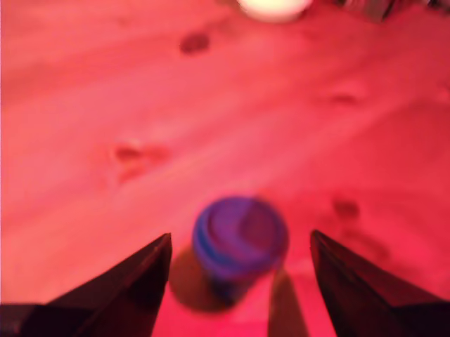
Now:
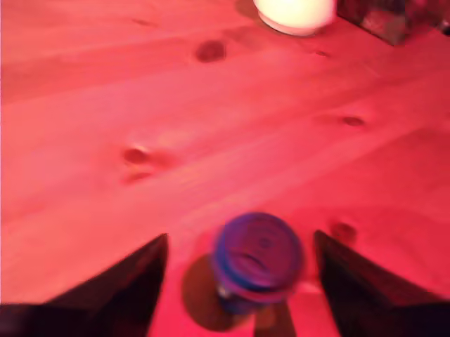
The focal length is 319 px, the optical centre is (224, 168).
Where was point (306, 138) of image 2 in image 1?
[299, 121]
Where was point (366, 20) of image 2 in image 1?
[348, 2]
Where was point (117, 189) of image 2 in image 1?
[112, 187]
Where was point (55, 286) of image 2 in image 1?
[58, 290]
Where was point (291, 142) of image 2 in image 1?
[284, 125]
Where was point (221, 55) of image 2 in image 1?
[205, 46]
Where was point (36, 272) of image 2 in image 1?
[37, 277]
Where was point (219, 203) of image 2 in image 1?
[217, 193]
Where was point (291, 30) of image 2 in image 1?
[273, 18]
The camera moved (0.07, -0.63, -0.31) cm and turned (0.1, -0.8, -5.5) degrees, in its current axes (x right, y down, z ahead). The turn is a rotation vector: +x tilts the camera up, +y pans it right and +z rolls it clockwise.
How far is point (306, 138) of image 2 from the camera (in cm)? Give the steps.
Match in image 1: (299, 121)
Lens distortion: small
With the camera's turn undone = (299, 121) rotated by (-0.1, 0.8, 5.5) degrees = (308, 129)
Parallax in y = 129 - 138 = -9 px, too small to triangulate
Depth by eye: about 22.7 cm
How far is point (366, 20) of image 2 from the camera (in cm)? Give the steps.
Match in image 1: (348, 2)
Lens distortion: small
With the camera's turn undone = (348, 2) rotated by (-0.1, 0.8, 5.5) degrees = (368, 15)
Parallax in y = 15 - 20 = -5 px, too small to triangulate
Depth by eye: about 35.8 cm
